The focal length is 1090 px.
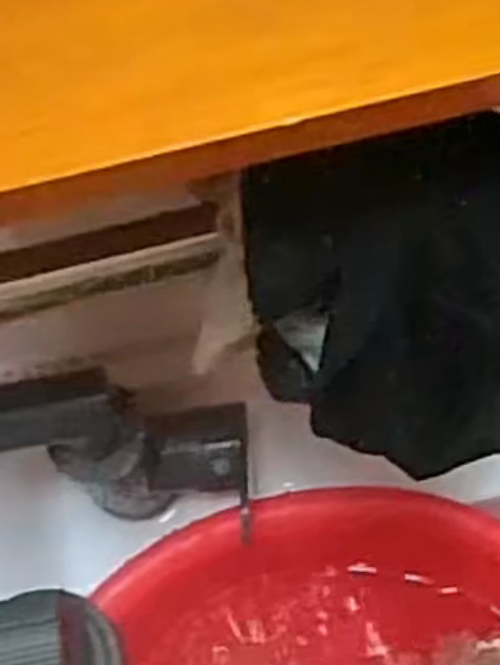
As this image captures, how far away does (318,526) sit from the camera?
567mm

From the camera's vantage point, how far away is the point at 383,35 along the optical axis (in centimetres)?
21.5

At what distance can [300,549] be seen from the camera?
1.862ft

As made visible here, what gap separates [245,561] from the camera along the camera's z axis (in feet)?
1.838

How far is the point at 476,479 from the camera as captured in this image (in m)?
0.565

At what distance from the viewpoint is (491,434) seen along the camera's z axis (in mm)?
336
